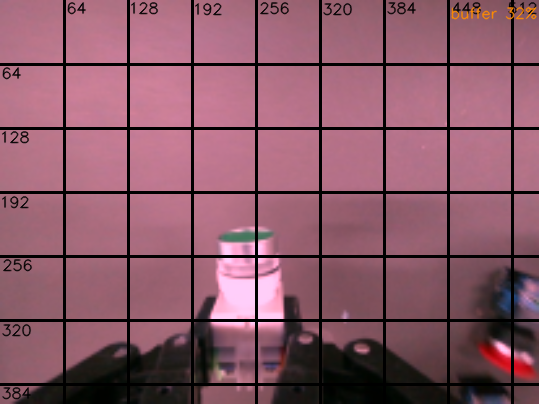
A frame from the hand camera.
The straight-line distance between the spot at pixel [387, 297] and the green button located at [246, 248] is 18.0 centimeters.
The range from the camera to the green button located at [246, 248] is 14.1 centimeters.
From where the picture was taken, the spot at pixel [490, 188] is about 25.6 centimeters away.
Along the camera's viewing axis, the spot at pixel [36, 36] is 23.3 centimeters out.
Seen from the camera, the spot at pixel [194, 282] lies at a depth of 26.9 centimeters.
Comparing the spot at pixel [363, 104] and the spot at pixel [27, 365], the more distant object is the spot at pixel [27, 365].
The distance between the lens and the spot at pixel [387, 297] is 27.3 centimeters.
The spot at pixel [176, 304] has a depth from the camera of 27.3 centimeters.
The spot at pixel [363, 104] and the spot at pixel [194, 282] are 19.4 centimeters apart.
